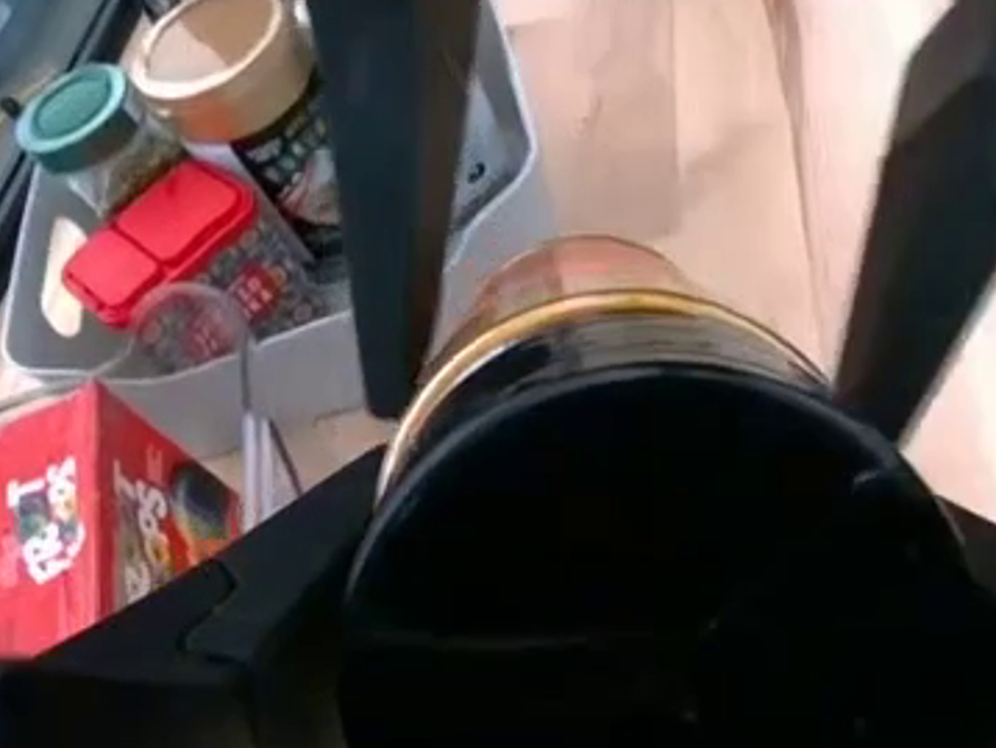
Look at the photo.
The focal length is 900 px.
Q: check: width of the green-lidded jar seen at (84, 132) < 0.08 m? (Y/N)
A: Y
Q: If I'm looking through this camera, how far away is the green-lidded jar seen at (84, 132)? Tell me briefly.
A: Depth: 0.314 m.
